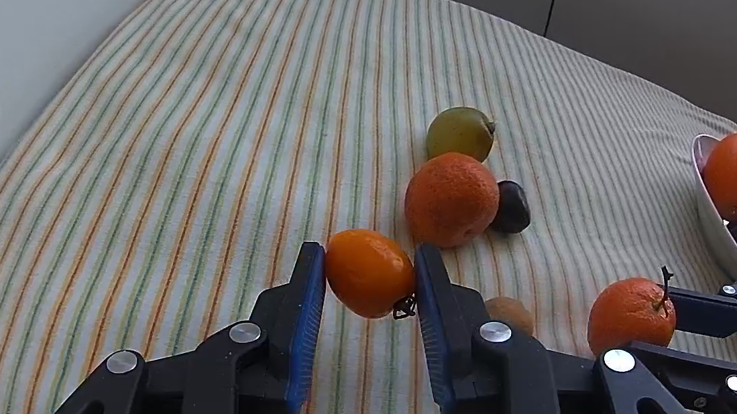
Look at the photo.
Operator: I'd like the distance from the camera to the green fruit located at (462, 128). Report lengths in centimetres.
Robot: Close to 19.3 centimetres.
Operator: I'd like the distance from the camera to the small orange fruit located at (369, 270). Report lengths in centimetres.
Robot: Close to 10.8 centimetres.
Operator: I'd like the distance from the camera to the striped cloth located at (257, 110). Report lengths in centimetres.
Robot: Close to 19.8 centimetres.
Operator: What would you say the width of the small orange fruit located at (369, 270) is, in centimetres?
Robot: Roughly 2.3 centimetres.
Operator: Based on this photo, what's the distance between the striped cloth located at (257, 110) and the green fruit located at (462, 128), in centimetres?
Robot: 10.0 centimetres or so.
